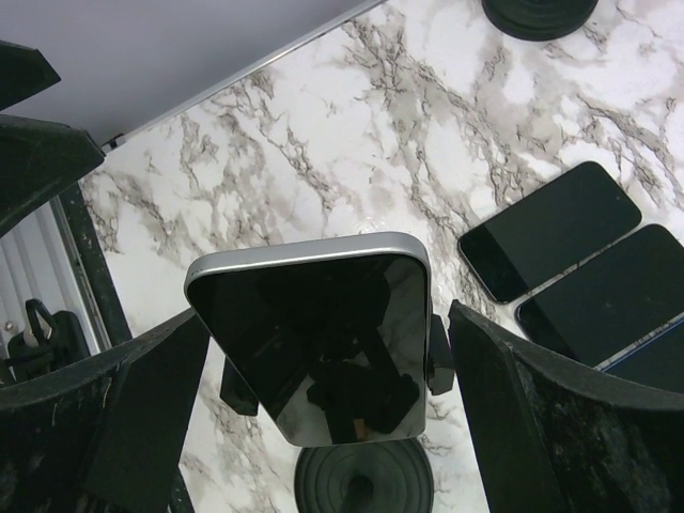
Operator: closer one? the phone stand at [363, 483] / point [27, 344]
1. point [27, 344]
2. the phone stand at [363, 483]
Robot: 2. the phone stand at [363, 483]
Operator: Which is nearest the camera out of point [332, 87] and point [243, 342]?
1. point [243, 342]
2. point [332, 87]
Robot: 1. point [243, 342]
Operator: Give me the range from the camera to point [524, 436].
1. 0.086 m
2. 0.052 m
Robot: 1. 0.086 m
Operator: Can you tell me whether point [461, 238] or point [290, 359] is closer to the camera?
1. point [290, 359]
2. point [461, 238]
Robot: 1. point [290, 359]
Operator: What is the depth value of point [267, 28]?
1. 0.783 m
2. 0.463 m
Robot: 2. 0.463 m
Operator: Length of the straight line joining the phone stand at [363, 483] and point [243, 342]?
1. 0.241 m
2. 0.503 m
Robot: 1. 0.241 m
